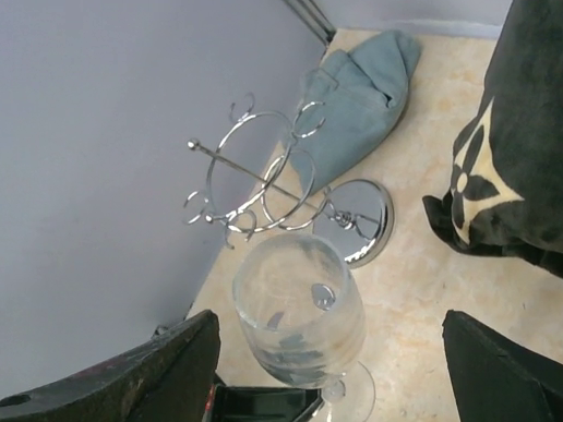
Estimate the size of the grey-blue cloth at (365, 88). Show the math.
True size ≈ 26.3 cm
Edges: (301, 147), (417, 42)
Size in the image = √((417 - 301)² + (147 - 42)²) = 156 px
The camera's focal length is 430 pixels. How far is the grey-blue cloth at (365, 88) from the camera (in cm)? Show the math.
Distance from the camera = focal length × true size / size in the image = 430 × 26.3 / 156 = 72.5 cm
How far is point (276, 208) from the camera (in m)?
0.814
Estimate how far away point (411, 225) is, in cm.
63.0
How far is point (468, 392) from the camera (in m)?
0.122
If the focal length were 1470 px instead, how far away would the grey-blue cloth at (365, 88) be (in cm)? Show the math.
Distance from the camera = focal length × true size / size in the image = 1470 × 26.3 / 156 = 247.8 cm
